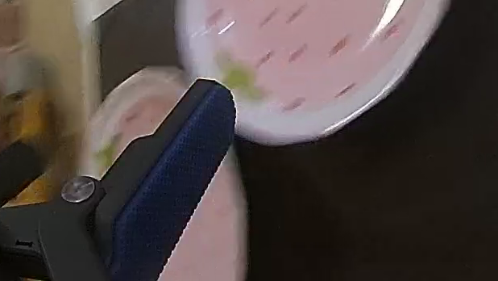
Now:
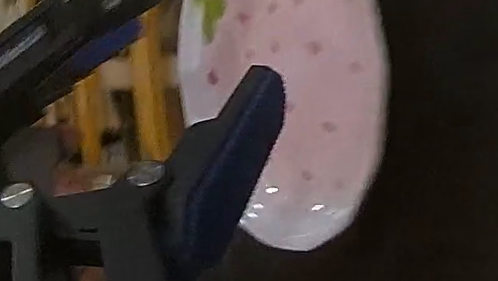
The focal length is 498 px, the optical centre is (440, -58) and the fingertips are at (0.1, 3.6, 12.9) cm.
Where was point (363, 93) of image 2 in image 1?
[229, 232]
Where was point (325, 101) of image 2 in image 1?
[201, 238]
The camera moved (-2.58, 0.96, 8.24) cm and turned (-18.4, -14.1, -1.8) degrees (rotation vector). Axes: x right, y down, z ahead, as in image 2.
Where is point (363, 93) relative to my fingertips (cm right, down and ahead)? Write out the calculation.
In image 1: (229, 232)
Lens distortion: too large to triangulate
Depth by eye: about 22.8 cm
Right of the camera: about -3.7 cm
Down from the camera: about 7.2 cm
From the fingertips = (right, down, depth) - fingertips = (-3.7, 7.2, 22.8) - (0.1, 3.6, 12.9) = (-3.8, 3.6, 9.9) cm
Would the fingertips close on that exact spot? no
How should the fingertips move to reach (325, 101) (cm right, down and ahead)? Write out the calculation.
In image 1: (201, 238)
Lens distortion: too large to triangulate
Depth by eye: about 24.6 cm
Right of the camera: about -6.0 cm
Down from the camera: about 8.3 cm
From the fingertips = (right, down, depth) - fingertips = (-6.0, 8.3, 24.6) - (0.1, 3.6, 12.9) = (-6.1, 4.7, 11.7) cm
Would the fingertips close on that exact spot? no
